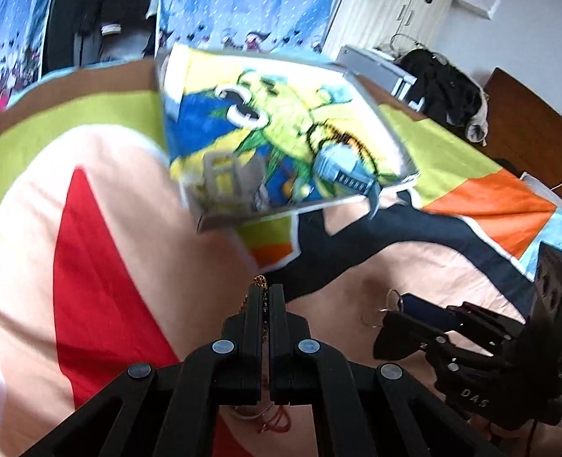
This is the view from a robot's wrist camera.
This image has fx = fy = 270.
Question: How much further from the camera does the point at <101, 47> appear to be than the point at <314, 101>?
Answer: 11.4 inches

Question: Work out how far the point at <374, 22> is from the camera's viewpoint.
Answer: 35.1 inches

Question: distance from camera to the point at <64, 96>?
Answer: 8.7 inches

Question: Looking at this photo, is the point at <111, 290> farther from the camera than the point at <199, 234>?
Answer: no

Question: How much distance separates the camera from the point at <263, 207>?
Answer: 9.3 inches

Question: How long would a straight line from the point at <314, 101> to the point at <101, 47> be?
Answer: 36.7 inches

